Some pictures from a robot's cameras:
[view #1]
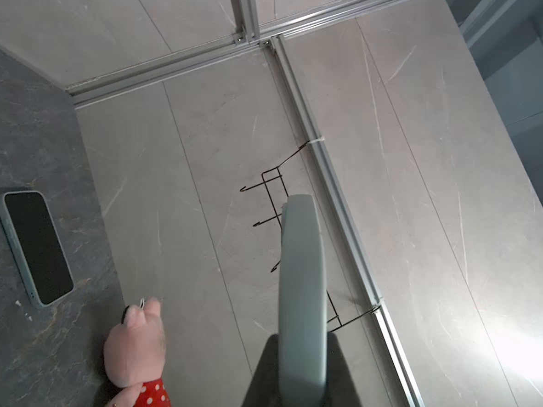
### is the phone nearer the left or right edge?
left

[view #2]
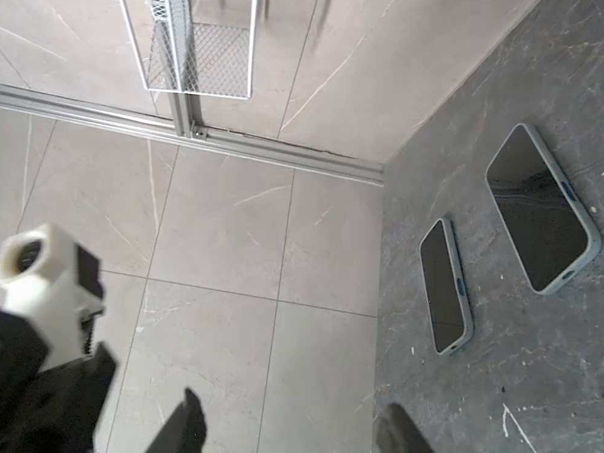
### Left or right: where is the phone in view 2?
right

